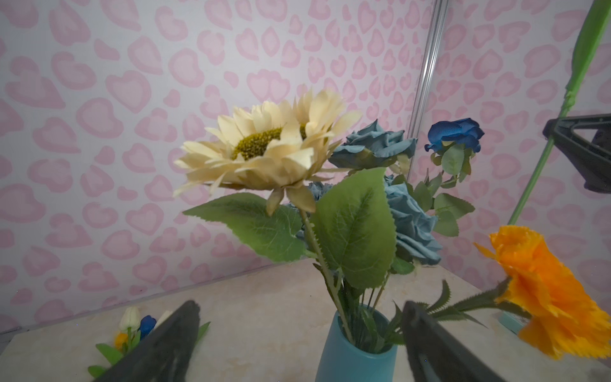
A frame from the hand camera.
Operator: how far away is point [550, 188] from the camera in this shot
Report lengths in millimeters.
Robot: around 565 millimeters
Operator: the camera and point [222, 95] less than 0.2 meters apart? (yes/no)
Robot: no
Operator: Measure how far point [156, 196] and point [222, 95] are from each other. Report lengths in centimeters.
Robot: around 27.5 centimeters
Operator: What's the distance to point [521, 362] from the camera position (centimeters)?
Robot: around 45.5 centimeters
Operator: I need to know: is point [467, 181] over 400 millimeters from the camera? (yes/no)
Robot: yes
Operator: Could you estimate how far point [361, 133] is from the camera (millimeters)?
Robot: around 227 millimeters
